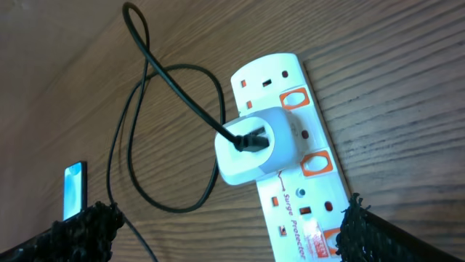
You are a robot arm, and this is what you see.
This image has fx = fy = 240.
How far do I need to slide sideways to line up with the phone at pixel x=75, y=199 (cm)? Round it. 28 cm left to line up with the phone at pixel x=75, y=199.
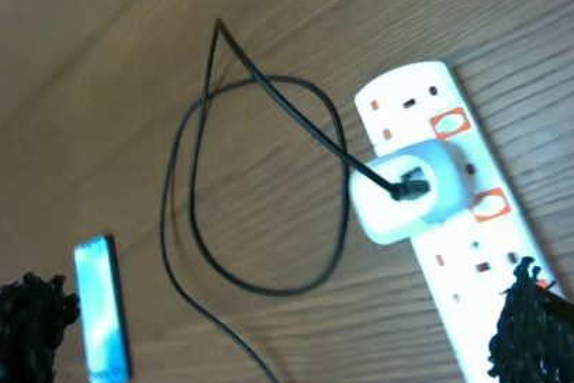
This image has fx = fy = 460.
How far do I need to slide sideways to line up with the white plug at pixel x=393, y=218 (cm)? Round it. 6 cm right to line up with the white plug at pixel x=393, y=218.
